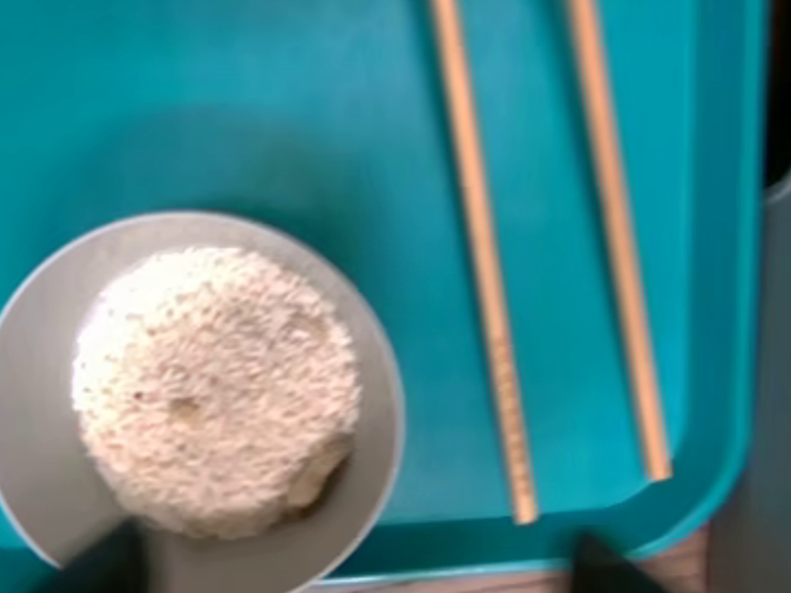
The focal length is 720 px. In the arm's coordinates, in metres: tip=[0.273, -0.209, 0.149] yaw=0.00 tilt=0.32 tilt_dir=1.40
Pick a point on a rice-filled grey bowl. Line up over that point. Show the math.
Rice-filled grey bowl: at (218, 576)
Where the gripper would land: (332, 345)
Error right in the picture ≈ -0.036 m
Error up in the picture ≈ -0.070 m
Picture right, in the arm's axes = (cos(yaw), sin(yaw)) = (cos(0.00), sin(0.00)) = (1.000, 0.000)
Picture up, in the arm's axes = (-sin(yaw), cos(yaw)) = (0.000, 1.000)
Move = error right × picture right + error up × picture up = -0.036 × (1.000, 0.000) + (-0.070) × (0.000, 1.000) = (-0.036, -0.070) m
Target = tip + move = (0.273, -0.209) + (-0.036, -0.070) = (0.237, -0.279) m
Length of the move = √((-0.036)² + (-0.070)²) = 0.079 m
Already lined up (within 0.02 m)? 0.079 ≥ 0.02, so no
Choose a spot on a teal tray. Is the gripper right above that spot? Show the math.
Teal tray: at (67, 69)
Where the gripper would land: (332, 345)
Error right in the picture ≈ -0.086 m
Error up in the picture ≈ 0.088 m
Picture right, in the arm's axes = (cos(yaw), sin(yaw)) = (cos(0.00), sin(0.00)) = (1.000, 0.000)
Picture up, in the arm's axes = (-sin(yaw), cos(yaw)) = (0.000, 1.000)
Move = error right × picture right + error up × picture up = -0.086 × (1.000, 0.000) + 0.088 × (0.000, 1.000) = (-0.086, 0.088) m
Target = tip + move = (0.273, -0.209) + (-0.086, 0.088) = (0.187, -0.121) m
Length of the move = √((-0.086)² + 0.088²) = 0.123 m
Lined up (within 0.02 m)? 0.123 ≥ 0.02, so no
